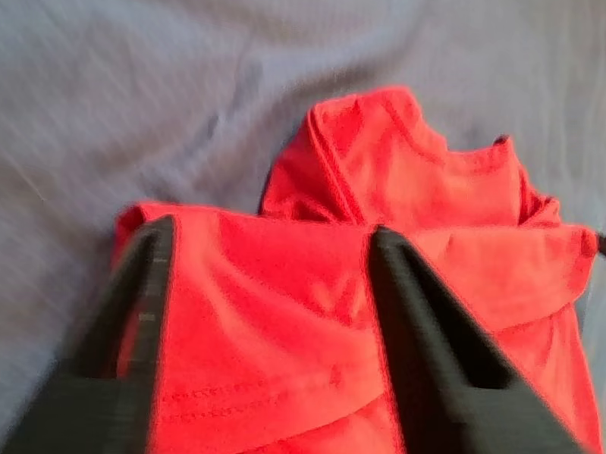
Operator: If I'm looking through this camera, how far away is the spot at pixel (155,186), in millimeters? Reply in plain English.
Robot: Seen from the camera, the spot at pixel (155,186) lies at a depth of 157 mm.
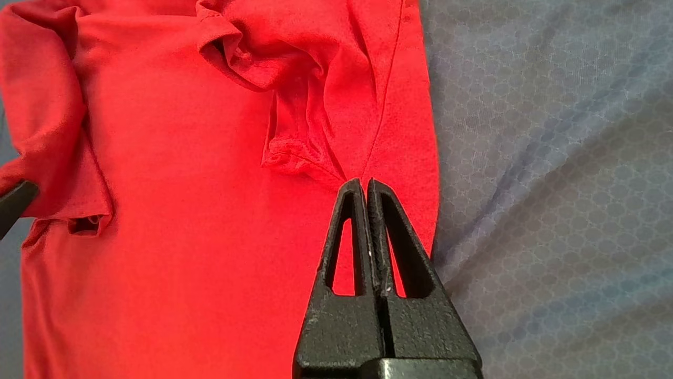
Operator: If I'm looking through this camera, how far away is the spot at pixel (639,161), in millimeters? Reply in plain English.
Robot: Seen from the camera, the spot at pixel (639,161) lies at a depth of 157 mm.
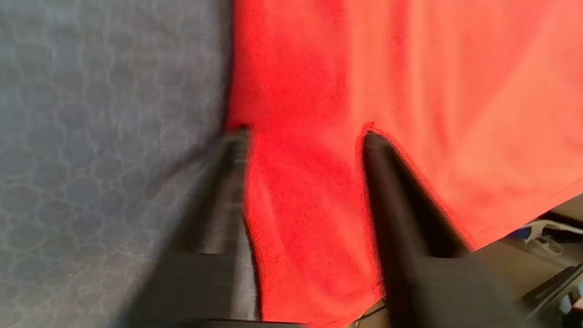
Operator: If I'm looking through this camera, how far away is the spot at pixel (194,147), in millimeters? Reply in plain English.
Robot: Seen from the camera, the spot at pixel (194,147) lies at a depth of 117 mm.
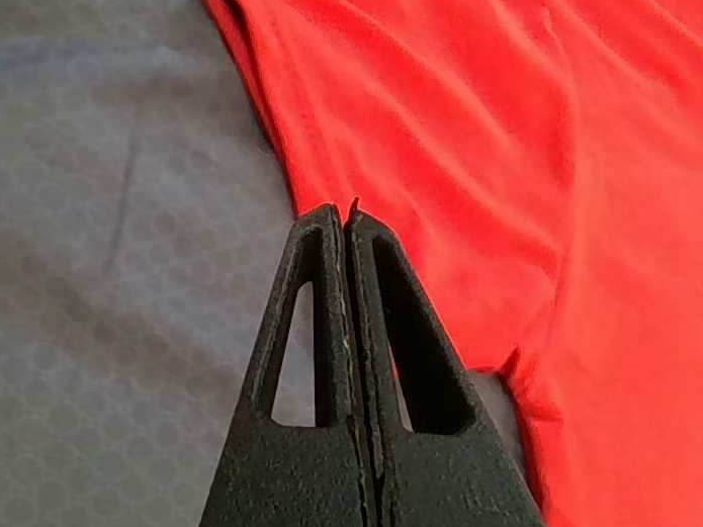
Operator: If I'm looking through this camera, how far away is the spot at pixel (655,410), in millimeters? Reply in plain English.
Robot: Seen from the camera, the spot at pixel (655,410) lies at a depth of 274 mm.
